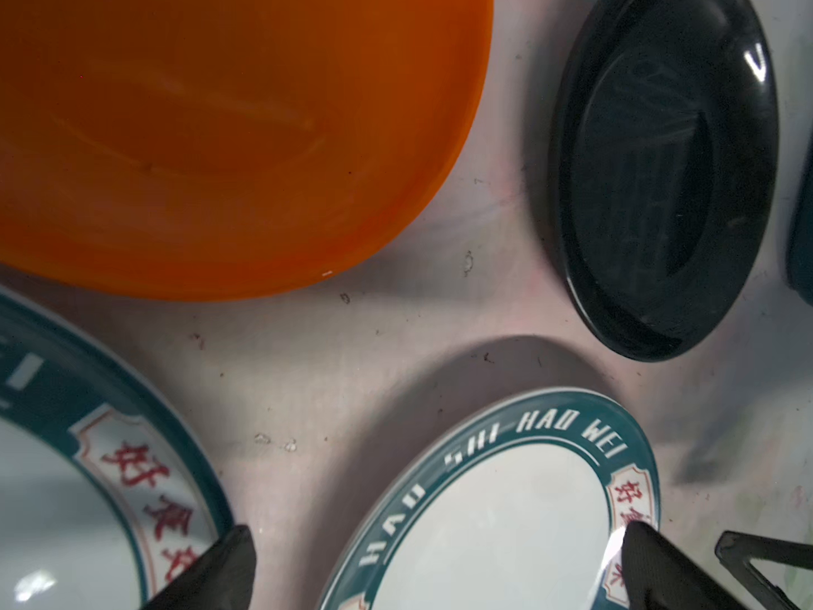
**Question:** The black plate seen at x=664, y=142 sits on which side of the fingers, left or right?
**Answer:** right

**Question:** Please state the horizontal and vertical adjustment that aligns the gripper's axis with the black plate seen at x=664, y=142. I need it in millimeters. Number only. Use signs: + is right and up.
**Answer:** [99, 78]

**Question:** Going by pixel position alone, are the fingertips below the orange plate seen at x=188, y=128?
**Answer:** yes

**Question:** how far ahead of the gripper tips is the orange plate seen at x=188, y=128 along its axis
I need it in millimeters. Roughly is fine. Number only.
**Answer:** 39

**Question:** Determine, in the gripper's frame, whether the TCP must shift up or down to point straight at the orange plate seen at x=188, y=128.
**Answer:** up

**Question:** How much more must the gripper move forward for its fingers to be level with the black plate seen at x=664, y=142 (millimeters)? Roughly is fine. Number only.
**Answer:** 117

